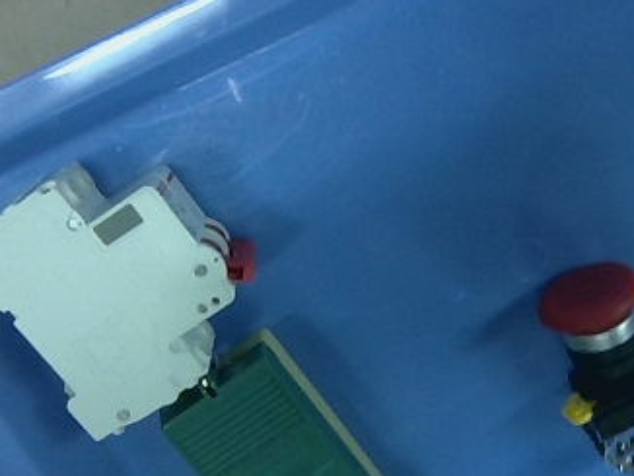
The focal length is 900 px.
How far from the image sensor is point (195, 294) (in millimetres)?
286

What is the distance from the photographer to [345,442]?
12.83 inches

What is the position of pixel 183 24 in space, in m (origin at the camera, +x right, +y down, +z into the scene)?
(-0.038, -0.062, 0.271)

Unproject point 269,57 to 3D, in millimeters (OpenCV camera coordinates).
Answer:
(-15, -59, 302)

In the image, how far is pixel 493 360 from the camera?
33.7cm

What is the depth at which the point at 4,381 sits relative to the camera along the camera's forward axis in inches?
12.05

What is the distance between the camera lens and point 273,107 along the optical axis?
12.07 inches

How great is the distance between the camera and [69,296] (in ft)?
0.929

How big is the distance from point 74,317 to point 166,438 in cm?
7.3

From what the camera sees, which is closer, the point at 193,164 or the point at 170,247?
the point at 170,247

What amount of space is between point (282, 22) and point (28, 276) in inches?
4.32

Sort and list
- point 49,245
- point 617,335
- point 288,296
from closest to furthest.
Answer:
point 49,245, point 617,335, point 288,296

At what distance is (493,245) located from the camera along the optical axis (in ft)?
1.063

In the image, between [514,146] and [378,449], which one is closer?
[514,146]

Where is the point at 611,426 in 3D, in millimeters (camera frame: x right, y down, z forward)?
(106, 68, 315)

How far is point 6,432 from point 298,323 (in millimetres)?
103

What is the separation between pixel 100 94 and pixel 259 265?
8.0 cm

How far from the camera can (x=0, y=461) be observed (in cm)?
30.7

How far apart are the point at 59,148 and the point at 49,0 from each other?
0.046m

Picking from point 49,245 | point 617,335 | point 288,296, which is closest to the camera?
point 49,245

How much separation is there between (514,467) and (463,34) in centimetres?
16.9

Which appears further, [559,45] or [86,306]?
[559,45]

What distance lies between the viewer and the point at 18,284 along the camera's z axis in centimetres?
28.1
